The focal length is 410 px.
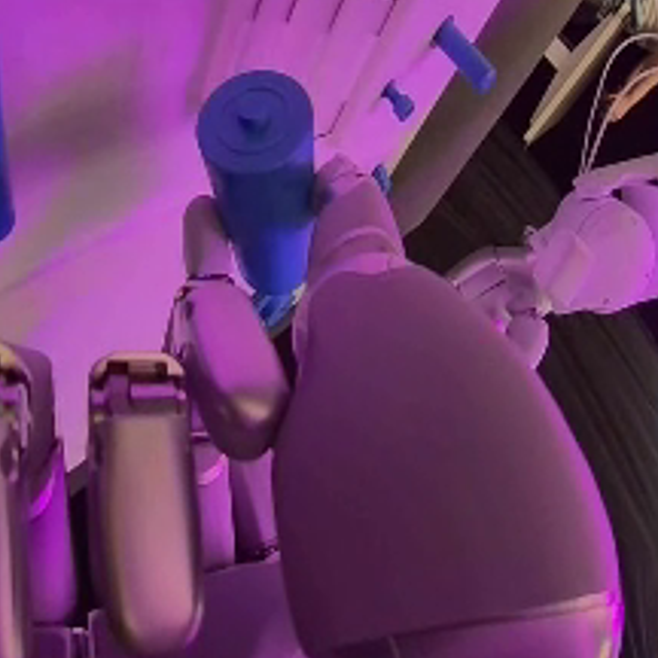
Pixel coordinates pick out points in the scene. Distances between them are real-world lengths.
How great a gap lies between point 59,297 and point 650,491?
7.628 feet

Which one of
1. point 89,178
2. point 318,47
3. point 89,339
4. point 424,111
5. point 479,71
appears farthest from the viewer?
point 424,111

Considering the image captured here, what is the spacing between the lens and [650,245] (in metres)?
0.306

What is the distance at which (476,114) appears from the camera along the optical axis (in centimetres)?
52.9

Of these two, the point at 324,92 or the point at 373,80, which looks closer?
the point at 324,92

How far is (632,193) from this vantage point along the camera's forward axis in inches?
12.89

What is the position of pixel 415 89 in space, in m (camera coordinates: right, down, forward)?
(0.067, -0.143, 0.286)

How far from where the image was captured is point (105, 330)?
196 millimetres

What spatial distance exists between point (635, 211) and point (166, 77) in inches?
15.32

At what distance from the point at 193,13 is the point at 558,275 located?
341 millimetres

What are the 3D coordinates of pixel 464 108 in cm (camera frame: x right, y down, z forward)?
(17.0, -21.7, 46.5)

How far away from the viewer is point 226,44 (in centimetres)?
12.7

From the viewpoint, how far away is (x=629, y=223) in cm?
30.7

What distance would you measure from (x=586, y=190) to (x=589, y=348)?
1.705 metres

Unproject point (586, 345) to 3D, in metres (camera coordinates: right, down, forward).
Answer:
(1.203, 0.067, 1.714)

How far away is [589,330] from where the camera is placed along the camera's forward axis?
1768 mm

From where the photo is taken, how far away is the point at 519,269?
372mm

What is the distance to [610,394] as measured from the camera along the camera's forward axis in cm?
169.3

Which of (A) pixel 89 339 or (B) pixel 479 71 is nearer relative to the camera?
(A) pixel 89 339

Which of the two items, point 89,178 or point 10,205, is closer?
point 10,205

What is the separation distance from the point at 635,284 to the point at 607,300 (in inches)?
1.14

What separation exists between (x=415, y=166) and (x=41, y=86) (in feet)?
1.462

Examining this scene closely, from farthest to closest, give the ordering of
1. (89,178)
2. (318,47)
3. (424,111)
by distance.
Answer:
1. (424,111)
2. (318,47)
3. (89,178)
